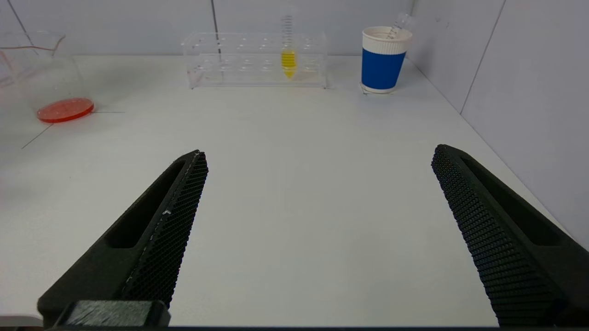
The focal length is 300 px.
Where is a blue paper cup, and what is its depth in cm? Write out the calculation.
Position in the image: (383, 49)
Edges: (385, 92), (387, 26)
Size in the image = √((387 − 385)² + (92 − 26)²) = 66 px
Real size ≈ 10.9 cm
Distance from the camera = focal length × real size / size in the image = 300 × 10.9 / 66 = 49.5 cm
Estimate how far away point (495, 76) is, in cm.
37.4
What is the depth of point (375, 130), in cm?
41.2
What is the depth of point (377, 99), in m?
0.49
